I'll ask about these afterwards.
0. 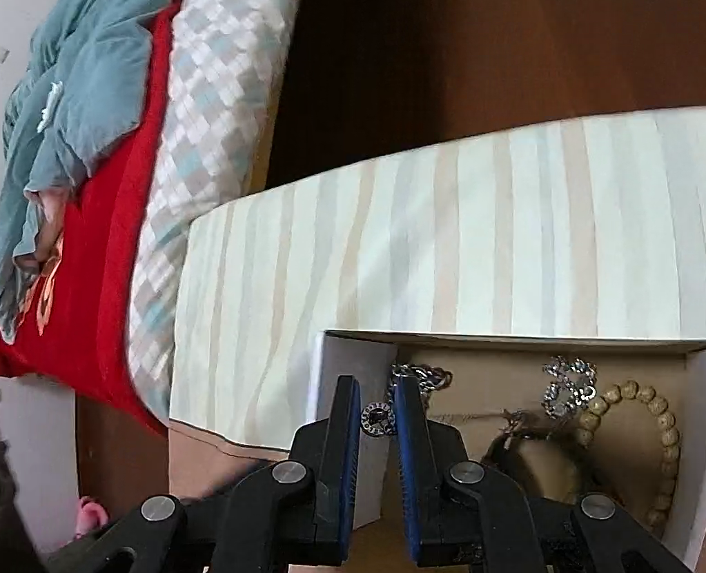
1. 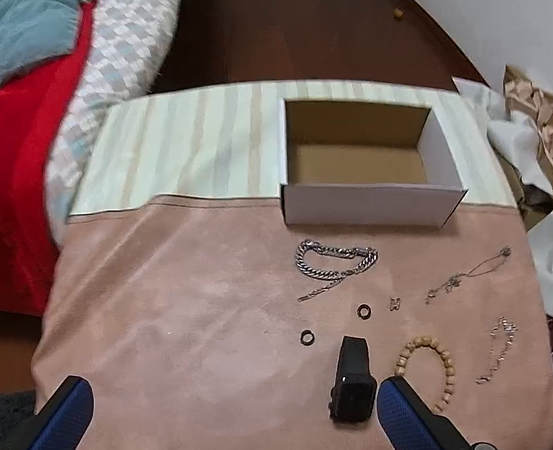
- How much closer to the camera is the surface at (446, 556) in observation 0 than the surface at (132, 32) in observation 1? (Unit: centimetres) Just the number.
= 53.7
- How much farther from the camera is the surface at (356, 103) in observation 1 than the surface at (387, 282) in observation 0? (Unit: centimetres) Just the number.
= 9.7
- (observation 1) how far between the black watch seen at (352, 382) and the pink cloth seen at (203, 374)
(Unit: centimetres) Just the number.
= 13.8
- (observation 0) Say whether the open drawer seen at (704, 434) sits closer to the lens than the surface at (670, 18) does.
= yes
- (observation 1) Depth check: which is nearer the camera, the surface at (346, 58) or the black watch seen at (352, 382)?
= black watch seen at (352, 382)
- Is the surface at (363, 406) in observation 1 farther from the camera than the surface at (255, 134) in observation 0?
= no
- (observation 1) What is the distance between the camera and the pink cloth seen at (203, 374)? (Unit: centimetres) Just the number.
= 29.0
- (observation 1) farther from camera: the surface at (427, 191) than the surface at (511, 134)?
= no
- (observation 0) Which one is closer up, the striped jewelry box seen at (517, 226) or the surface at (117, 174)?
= striped jewelry box seen at (517, 226)
